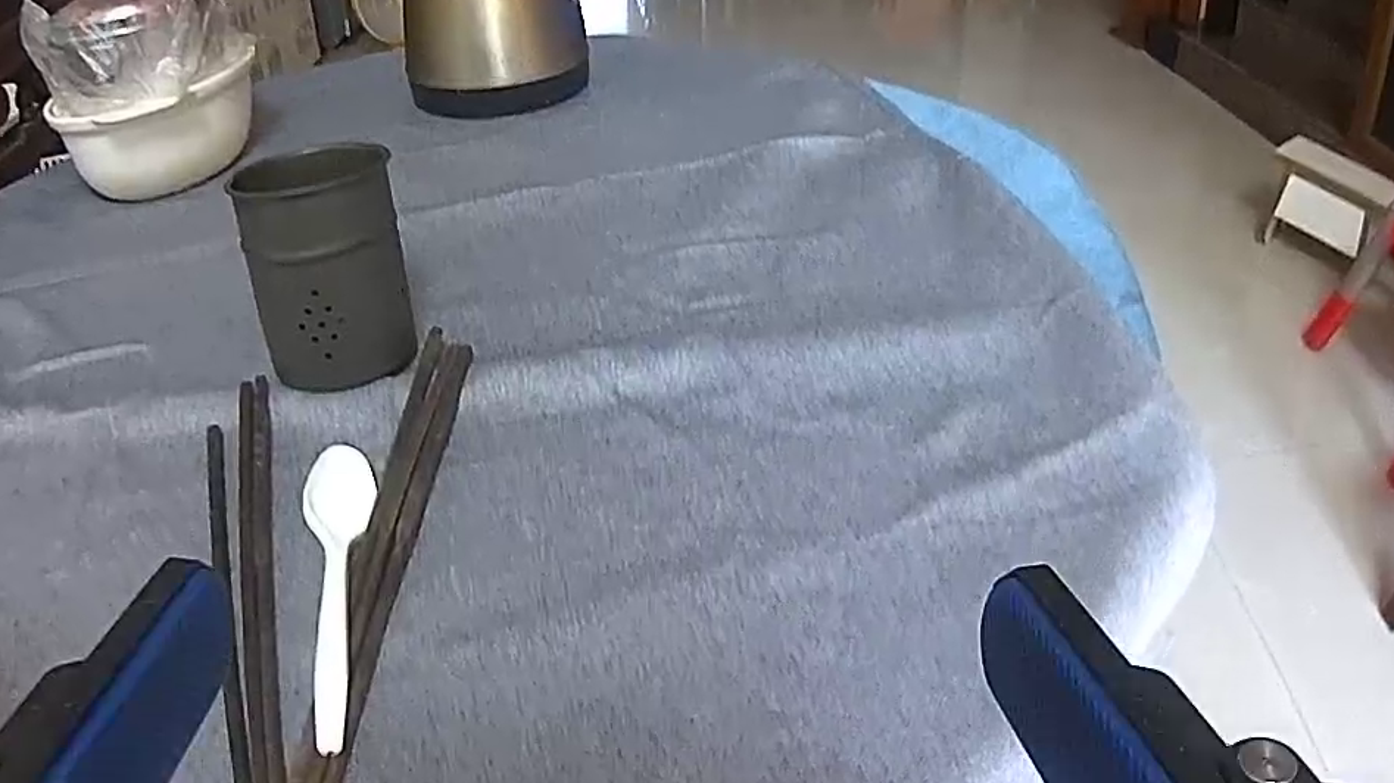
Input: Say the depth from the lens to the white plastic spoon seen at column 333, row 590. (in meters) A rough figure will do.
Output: 0.31 meters
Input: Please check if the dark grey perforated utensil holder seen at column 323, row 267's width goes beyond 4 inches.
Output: no
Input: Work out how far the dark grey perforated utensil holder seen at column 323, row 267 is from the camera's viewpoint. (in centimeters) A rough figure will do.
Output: 39 centimeters
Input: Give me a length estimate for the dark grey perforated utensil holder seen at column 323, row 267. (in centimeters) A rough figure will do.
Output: 12 centimeters
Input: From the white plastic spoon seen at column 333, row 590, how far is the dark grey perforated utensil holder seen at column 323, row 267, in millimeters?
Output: 148 millimeters
